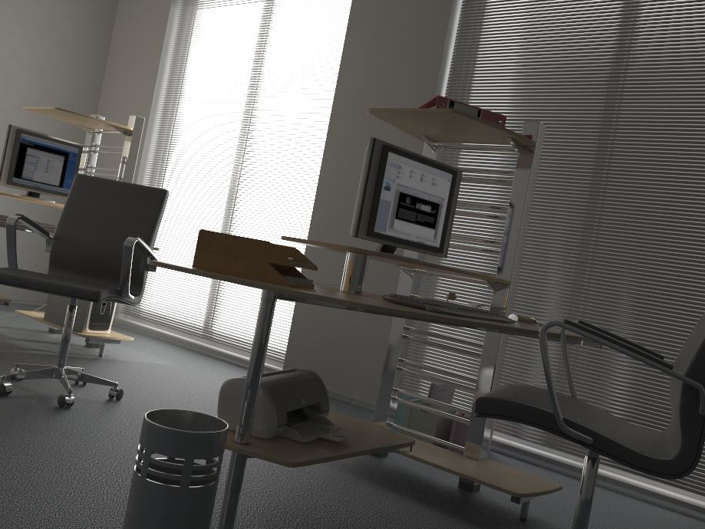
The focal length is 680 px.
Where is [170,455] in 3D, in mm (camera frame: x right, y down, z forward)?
(-424, 446, 1589)

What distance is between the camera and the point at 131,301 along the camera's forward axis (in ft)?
10.7

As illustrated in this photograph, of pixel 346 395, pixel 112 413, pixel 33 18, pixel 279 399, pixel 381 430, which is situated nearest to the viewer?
pixel 279 399

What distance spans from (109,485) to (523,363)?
2.30m

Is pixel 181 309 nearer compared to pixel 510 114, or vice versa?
pixel 510 114

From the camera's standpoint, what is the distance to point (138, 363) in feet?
13.9

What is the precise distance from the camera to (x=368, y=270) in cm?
430

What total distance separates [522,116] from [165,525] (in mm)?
3059

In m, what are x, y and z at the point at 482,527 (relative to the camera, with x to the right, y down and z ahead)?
(0.46, 0.93, 2.42)

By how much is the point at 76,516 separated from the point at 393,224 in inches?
56.8

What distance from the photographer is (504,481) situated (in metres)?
2.56

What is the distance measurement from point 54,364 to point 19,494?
6.36ft

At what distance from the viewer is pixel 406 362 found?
122 inches

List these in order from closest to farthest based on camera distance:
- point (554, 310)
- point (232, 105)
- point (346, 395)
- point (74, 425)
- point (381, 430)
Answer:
1. point (381, 430)
2. point (74, 425)
3. point (554, 310)
4. point (346, 395)
5. point (232, 105)

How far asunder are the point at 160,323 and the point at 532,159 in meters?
3.75

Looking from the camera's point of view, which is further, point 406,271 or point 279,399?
point 406,271

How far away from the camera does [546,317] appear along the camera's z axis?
3.66 metres

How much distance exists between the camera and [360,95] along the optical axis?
4.50m

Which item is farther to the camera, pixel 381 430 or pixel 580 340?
pixel 580 340

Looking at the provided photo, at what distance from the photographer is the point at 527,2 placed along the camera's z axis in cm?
394

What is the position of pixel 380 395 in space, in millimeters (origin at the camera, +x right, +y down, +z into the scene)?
(127, 603, 3128)

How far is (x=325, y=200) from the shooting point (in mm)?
4566

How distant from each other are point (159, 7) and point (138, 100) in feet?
2.75
